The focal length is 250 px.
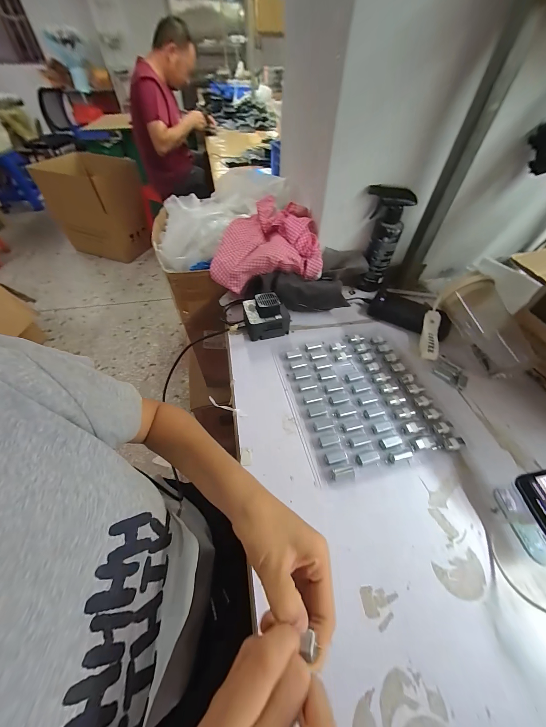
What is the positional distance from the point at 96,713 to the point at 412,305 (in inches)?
25.48

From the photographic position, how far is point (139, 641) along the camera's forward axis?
0.650 ft

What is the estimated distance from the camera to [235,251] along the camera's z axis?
54.1 centimetres

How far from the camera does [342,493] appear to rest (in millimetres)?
323

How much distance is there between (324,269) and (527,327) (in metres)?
0.39

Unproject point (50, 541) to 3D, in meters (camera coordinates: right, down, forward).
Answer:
(-0.143, 0.115, 0.164)

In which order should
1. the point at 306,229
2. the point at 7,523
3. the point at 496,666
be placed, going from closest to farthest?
the point at 7,523 → the point at 496,666 → the point at 306,229

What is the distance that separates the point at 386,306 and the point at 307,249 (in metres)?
0.20

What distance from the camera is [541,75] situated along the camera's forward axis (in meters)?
0.37

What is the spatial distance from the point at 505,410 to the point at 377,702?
40.6cm

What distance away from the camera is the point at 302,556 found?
0.630ft

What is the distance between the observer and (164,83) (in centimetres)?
147.8

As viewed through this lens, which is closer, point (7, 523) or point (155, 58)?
point (7, 523)

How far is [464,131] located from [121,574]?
71.0 cm

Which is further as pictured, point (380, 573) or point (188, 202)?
point (188, 202)

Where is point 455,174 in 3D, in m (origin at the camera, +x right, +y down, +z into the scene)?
(0.314, -0.325, 0.437)

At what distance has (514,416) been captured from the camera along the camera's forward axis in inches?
15.95

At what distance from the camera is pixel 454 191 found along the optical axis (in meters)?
0.45

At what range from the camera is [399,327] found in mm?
518

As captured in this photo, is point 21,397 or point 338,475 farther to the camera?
point 338,475

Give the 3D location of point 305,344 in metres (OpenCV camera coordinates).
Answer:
(0.061, -0.035, 0.474)

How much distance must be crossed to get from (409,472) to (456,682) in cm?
17.9

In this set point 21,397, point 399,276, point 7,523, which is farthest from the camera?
point 399,276
